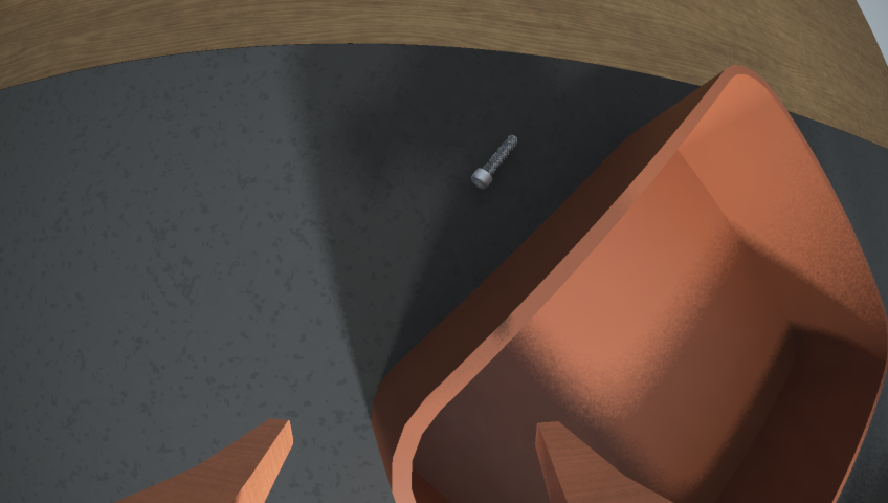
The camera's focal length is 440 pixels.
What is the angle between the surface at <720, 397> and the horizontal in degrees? 0
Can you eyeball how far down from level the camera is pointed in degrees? 74
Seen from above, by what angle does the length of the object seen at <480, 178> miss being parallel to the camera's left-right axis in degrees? 53
